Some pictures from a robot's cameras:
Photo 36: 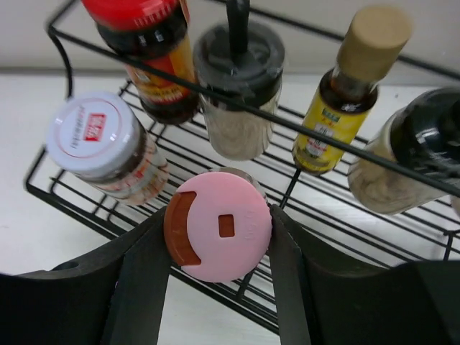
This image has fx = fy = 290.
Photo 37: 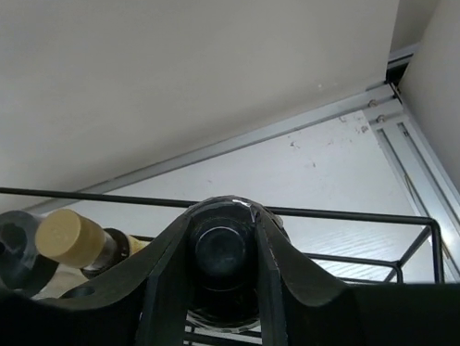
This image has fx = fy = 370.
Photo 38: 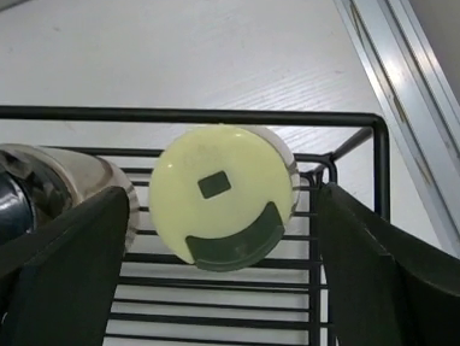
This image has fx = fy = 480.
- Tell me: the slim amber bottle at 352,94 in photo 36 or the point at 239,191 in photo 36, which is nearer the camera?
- the point at 239,191 in photo 36
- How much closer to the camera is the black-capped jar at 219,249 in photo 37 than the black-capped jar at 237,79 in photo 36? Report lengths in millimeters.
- 44mm
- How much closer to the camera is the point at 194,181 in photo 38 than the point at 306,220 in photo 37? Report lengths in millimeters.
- 320mm
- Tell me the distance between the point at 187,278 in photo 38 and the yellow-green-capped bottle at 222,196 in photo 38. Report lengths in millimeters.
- 261mm
